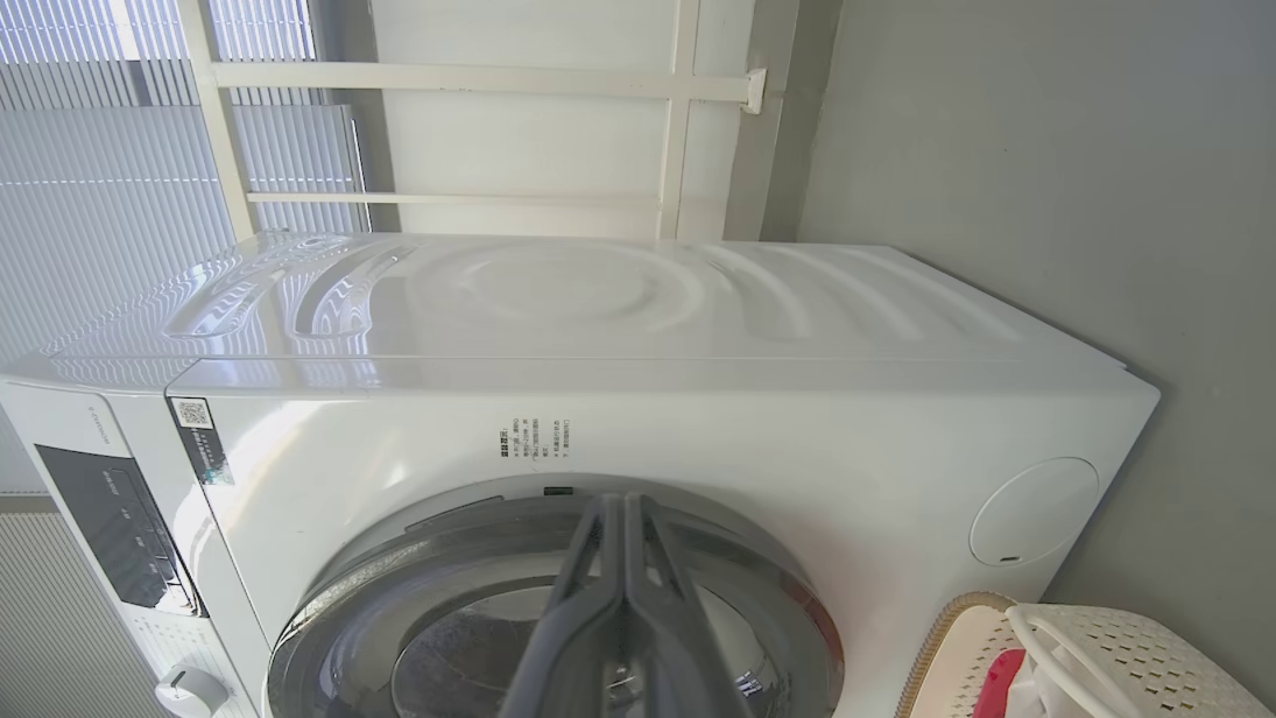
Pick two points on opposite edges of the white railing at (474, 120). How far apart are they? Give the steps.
Actual size ≈ 76.9 cm
Opposite edges: (204, 120), (688, 120)
Apparent size = 688 − 204 = 484 px
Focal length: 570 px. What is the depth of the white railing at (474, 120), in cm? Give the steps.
Depth = focal length × actual size / apparent size = 570 × 76.9 / 484 = 90.6 cm
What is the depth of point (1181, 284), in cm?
37.8
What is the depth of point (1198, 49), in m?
0.355
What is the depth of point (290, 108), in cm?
97.3
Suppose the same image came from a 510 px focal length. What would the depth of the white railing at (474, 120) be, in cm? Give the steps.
Depth = focal length × actual size / apparent size = 510 × 76.9 / 484 = 81.0 cm
